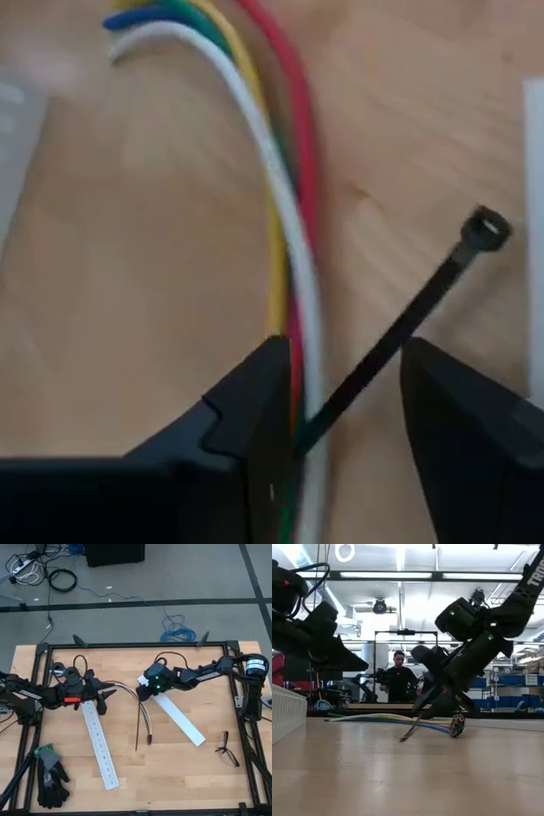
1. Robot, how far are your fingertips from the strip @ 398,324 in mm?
14
